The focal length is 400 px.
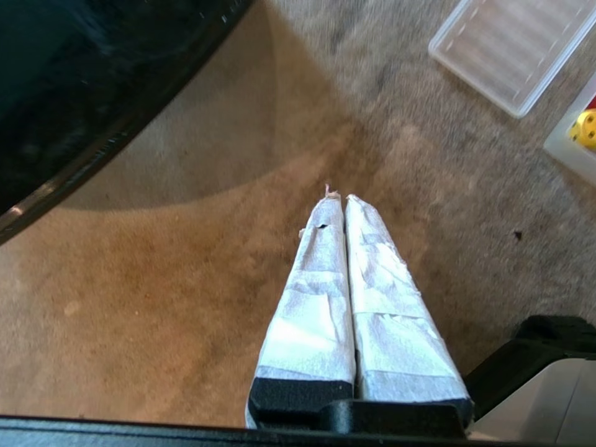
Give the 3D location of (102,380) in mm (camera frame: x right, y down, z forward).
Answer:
(-308, 248, 633)

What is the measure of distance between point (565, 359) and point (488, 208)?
1.002 feet

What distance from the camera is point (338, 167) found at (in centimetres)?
64.0

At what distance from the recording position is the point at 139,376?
63.2cm

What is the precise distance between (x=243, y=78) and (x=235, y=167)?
145 mm

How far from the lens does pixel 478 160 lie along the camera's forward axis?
0.633 m

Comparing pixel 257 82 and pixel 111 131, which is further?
pixel 257 82

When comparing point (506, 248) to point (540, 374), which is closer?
point (540, 374)

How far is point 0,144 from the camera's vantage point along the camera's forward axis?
19.4cm

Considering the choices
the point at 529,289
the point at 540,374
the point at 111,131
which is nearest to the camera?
the point at 111,131

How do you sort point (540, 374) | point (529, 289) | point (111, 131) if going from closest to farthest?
point (111, 131), point (540, 374), point (529, 289)

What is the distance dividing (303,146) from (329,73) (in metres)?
0.125

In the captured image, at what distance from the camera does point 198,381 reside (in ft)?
2.063

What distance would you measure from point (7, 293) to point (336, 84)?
0.626 m

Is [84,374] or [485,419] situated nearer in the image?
[485,419]

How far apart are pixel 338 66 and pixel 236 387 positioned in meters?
0.533

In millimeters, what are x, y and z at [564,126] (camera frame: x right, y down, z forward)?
(404, -147, 606)

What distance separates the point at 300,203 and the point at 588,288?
470 mm

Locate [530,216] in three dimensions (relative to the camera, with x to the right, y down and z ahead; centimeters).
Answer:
(36.4, -1.1, 62.5)

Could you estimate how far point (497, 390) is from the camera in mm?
383

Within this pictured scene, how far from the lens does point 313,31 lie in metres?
0.654

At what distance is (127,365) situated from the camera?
63.3cm

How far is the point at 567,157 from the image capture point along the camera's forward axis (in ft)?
2.015
